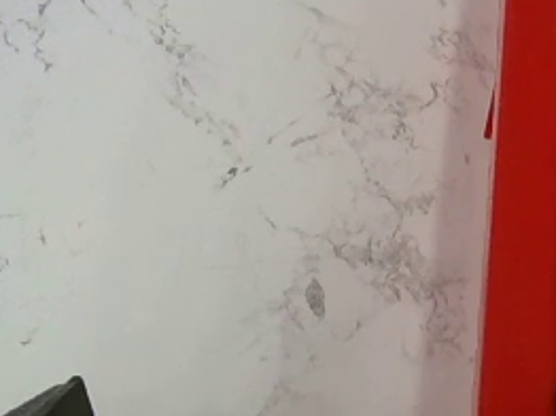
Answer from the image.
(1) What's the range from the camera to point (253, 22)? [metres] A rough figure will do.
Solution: 0.32 m
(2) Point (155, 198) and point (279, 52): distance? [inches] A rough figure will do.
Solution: 3 in
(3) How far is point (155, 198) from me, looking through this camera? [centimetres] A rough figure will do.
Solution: 27 cm
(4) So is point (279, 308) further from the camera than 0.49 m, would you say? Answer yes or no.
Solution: no
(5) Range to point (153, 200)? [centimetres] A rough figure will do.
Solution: 27 cm
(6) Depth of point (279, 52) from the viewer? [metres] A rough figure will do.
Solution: 0.31 m
